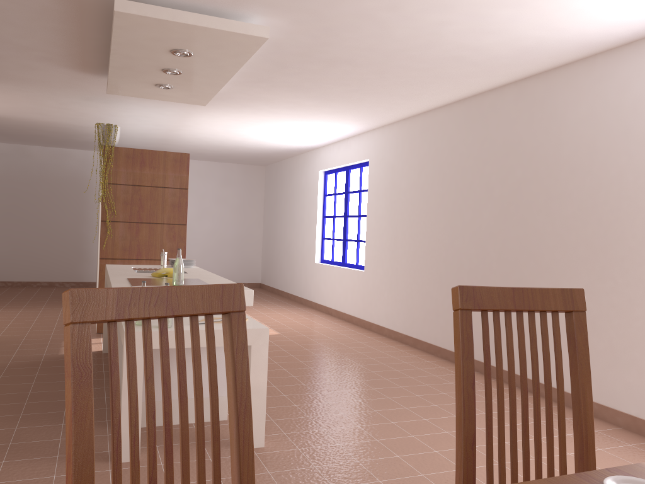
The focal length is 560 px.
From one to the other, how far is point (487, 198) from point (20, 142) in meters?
8.10

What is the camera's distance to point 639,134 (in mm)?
3577

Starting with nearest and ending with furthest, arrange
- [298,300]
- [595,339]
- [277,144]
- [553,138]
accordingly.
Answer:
[595,339], [553,138], [277,144], [298,300]

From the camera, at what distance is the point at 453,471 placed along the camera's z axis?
2.81m

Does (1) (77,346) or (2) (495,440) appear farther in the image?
(2) (495,440)

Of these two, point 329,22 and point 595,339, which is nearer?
point 329,22

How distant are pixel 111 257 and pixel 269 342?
1.93 m

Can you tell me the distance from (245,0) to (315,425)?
2551 millimetres

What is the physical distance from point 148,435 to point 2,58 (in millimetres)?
4712

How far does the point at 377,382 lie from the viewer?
4445 millimetres

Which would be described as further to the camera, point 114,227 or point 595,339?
point 114,227

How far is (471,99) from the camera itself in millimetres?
5197

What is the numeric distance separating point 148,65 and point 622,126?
335 centimetres

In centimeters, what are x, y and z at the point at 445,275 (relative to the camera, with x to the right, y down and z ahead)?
(121, 32, 548)

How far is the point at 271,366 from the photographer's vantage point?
15.9ft

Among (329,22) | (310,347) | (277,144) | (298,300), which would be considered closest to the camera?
(329,22)

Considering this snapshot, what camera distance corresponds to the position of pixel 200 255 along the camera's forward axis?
36.2 ft

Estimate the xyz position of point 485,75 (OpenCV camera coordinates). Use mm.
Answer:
(1322, -1342, 4518)

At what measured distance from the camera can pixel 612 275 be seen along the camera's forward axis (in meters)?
3.72

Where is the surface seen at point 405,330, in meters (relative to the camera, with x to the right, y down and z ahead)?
(0.91, 0.97, 6.15)

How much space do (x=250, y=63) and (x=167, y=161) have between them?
83.5 inches

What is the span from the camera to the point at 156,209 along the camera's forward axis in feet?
20.1

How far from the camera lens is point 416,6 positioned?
322cm
